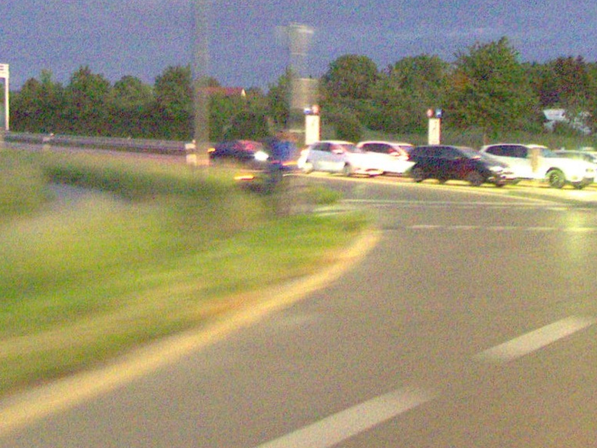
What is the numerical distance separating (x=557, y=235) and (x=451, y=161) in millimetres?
17008

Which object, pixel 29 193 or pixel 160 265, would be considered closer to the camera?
pixel 160 265

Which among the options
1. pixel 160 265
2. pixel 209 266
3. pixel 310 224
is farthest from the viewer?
pixel 310 224

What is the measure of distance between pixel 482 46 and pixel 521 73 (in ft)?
11.9

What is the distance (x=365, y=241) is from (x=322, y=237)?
158cm

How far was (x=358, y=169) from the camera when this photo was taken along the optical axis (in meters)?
34.1

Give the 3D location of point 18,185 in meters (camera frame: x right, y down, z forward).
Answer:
(-7.19, -0.92, 18.91)

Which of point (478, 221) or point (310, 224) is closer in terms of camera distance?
point (310, 224)

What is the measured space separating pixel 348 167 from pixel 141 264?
85.8ft

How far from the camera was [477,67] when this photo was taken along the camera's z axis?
62.6 metres

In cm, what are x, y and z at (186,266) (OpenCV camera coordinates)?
(-121, 44, 824)

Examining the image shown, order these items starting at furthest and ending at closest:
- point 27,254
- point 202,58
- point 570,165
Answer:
point 570,165
point 202,58
point 27,254

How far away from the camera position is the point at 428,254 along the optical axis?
10872mm

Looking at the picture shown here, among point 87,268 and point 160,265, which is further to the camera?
point 160,265

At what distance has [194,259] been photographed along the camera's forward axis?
8.72m

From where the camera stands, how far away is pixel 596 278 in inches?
371

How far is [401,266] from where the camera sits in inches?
386

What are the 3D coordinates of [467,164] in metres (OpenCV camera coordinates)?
(6.15, -2.20, 30.03)

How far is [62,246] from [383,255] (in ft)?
14.9

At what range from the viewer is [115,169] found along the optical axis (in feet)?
87.0

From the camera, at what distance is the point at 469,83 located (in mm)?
63892

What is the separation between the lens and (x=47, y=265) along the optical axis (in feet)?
25.0

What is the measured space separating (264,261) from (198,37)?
44.3 feet
